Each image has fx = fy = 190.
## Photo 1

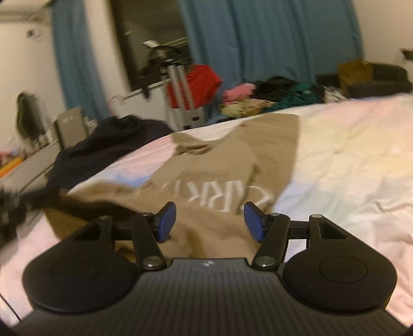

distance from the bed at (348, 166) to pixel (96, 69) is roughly two hundred eighteen centimetres
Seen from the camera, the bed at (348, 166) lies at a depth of twenty-six centimetres.
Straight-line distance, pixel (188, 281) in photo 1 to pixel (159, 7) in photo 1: two hundred six centimetres.
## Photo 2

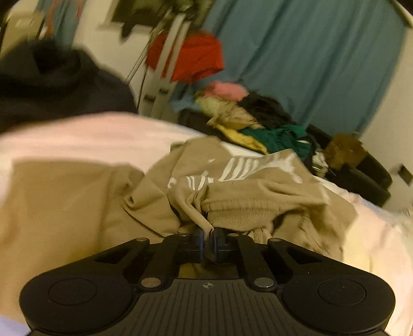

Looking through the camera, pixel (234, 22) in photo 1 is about one hundred twenty-one centimetres away.
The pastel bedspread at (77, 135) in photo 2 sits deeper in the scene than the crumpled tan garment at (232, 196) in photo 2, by six centimetres.
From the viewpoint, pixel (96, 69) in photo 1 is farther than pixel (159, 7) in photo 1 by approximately twenty-three centimetres.
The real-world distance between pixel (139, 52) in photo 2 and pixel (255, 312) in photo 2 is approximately one hundred forty-eight centimetres.
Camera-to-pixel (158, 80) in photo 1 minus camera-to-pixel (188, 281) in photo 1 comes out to one hundred fifty-five centimetres.
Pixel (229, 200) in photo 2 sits fourteen centimetres from the camera.
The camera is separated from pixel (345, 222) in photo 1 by eighteen centimetres.
